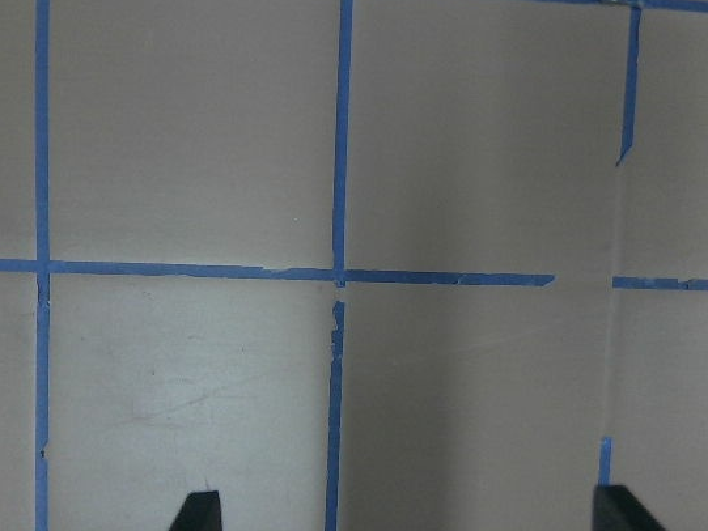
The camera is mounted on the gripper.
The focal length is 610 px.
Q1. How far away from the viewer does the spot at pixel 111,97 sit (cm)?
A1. That's 49.1 cm.

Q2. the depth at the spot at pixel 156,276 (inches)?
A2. The camera is 19.6 in from the spot at pixel 156,276.

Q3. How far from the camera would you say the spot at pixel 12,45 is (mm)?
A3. Its depth is about 484 mm.

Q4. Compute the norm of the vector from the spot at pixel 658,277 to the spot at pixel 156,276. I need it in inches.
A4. About 16.9 in, straight-line.

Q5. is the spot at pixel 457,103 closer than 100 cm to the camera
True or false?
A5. True.

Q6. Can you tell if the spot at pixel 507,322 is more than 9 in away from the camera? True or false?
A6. True.

